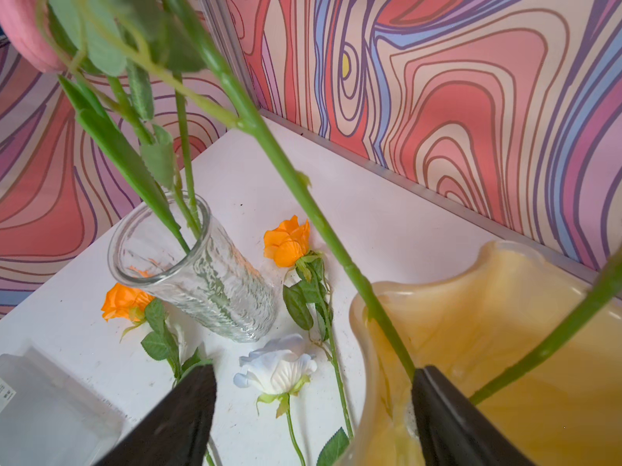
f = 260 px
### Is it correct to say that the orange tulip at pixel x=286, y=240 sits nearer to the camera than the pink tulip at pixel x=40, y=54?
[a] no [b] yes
[a]

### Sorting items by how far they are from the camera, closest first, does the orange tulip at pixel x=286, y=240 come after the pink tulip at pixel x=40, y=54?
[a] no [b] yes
[b]

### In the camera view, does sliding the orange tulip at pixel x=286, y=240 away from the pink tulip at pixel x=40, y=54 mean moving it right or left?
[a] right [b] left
[a]

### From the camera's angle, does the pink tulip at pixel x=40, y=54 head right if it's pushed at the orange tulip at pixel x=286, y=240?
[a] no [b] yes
[b]

